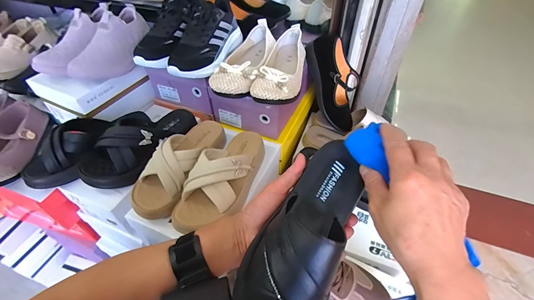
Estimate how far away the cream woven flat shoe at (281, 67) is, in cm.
58.1
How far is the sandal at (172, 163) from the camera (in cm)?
51.6
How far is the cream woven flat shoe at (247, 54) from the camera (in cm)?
59.6
